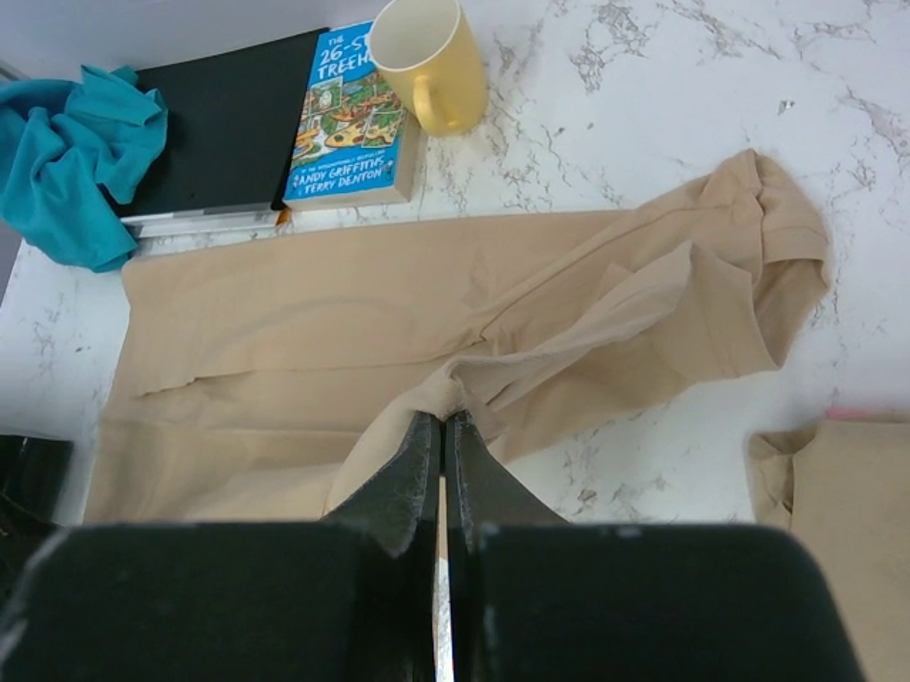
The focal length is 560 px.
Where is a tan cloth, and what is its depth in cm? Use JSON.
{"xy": [684, 316], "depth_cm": 35.3}
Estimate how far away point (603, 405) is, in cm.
38.7
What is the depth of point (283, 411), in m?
0.503
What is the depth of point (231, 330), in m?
0.542
